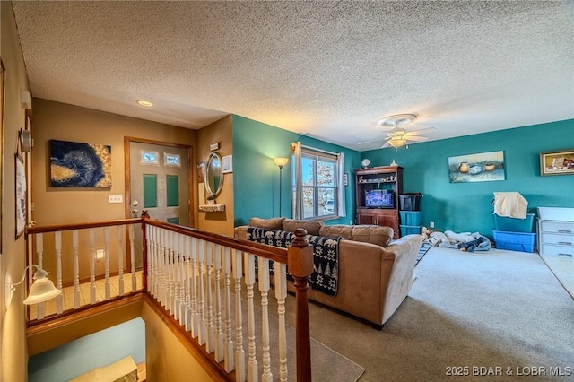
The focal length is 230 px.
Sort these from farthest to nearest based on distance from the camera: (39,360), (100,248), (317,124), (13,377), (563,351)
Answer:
(317,124) → (100,248) → (39,360) → (563,351) → (13,377)

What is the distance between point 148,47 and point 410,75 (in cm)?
248

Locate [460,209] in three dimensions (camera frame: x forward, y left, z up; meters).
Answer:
(5.25, -4.00, -0.42)

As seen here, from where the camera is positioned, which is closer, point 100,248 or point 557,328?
point 557,328

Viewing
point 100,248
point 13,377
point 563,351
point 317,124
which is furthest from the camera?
point 317,124

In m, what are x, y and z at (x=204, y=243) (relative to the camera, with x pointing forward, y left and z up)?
(1.55, 0.56, -0.36)

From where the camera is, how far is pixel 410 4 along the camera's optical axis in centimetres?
148

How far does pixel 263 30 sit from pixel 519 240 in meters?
5.76

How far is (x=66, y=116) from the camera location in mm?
2930

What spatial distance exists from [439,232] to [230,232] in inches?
186

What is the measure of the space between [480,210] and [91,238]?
22.2ft

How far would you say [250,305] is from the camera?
1254 mm

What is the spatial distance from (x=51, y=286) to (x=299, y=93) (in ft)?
9.27

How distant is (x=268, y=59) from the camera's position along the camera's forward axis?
206 cm

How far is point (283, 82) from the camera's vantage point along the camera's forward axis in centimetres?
249

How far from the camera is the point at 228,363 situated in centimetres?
137

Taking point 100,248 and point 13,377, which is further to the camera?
point 100,248

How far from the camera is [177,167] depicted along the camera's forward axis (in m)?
3.95

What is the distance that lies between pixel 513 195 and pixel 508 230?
0.77 m

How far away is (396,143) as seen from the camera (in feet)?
12.8

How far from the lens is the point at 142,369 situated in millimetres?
3418

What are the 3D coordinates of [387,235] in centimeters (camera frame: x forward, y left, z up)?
(207, -91, -40)

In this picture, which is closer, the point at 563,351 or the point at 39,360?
the point at 563,351
